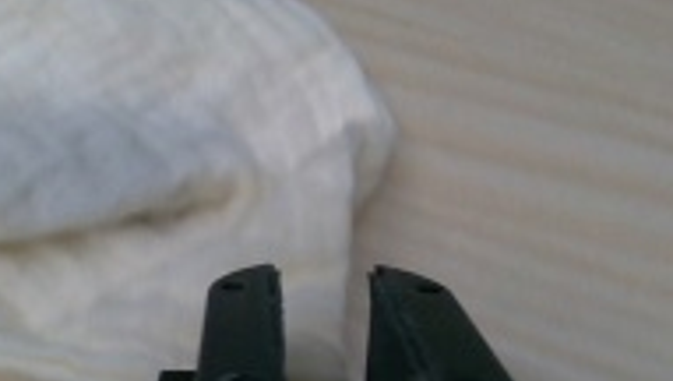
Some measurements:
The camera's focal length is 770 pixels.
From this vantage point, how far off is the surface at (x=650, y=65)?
About 0.189 metres.
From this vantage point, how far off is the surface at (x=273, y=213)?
About 0.136 metres.
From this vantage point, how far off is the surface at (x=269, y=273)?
About 0.101 metres.
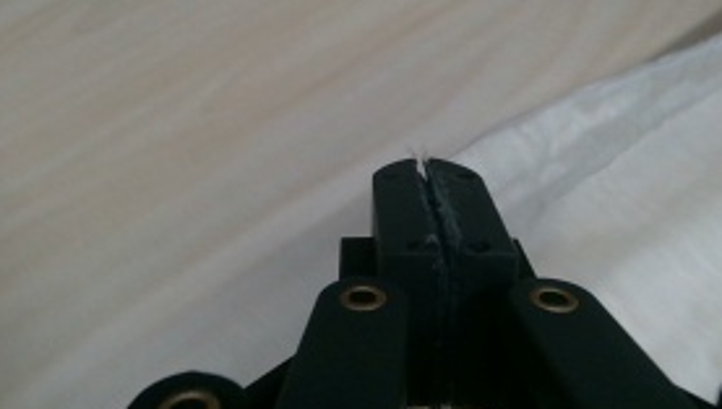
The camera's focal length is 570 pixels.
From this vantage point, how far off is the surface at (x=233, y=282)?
About 0.182 metres.
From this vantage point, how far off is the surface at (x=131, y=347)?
About 0.174 metres.
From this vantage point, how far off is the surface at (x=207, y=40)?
About 0.228 metres.
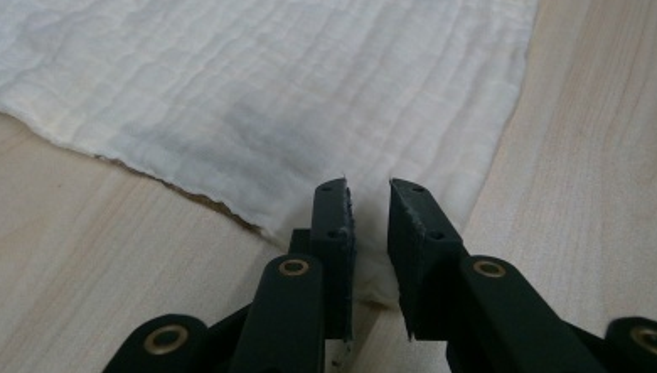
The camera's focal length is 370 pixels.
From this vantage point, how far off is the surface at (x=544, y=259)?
About 0.112 metres.
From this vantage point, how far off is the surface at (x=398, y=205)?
About 0.087 metres.
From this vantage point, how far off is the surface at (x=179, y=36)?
About 0.143 metres.
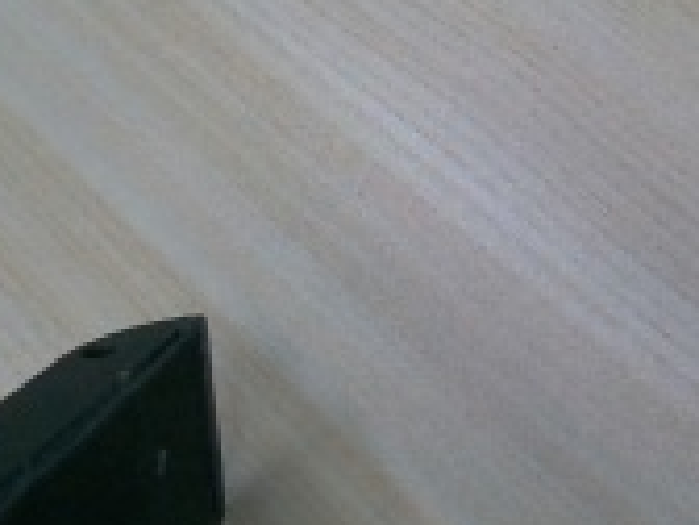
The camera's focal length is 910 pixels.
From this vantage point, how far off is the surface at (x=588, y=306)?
About 0.105 metres.
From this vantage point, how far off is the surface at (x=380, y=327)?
About 0.109 metres.
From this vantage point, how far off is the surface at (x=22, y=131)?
About 0.134 metres.
